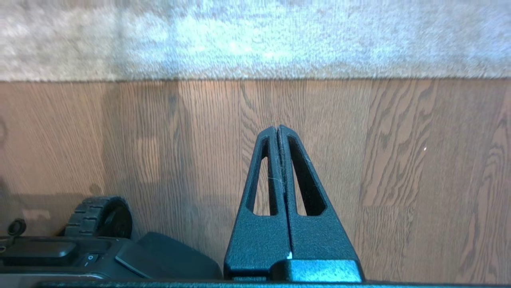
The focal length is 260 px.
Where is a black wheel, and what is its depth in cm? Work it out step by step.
Position in the image: (100, 218)
Edge pixels: (71, 215), (131, 217)
Size in the image = sqrt((131 - 71)^2 + (217 - 215)^2) = 60 px
Actual size ≈ 11.6 cm
Distance = focal length * actual size / size in the image = 260 * 11.6 / 60 = 50.3 cm
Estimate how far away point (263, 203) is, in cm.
54.1
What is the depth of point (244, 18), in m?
0.451
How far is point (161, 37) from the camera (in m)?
0.464
